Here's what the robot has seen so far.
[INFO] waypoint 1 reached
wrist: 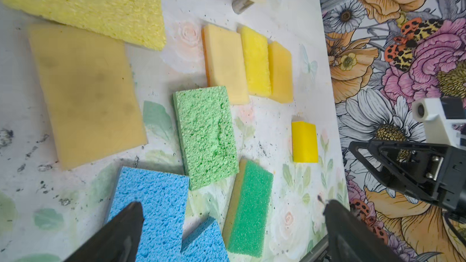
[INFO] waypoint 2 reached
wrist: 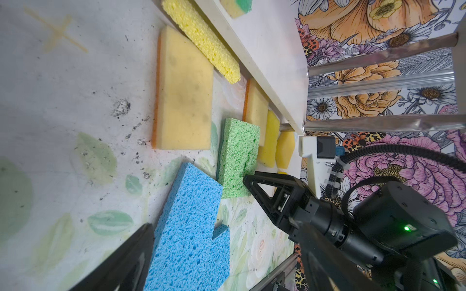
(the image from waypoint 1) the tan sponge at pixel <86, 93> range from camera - 17.4 centimetres
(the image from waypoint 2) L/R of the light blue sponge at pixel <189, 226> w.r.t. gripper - Left
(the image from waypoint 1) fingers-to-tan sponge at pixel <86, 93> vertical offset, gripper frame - Up by 1.7 centimetres
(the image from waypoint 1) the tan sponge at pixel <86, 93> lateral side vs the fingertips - Left
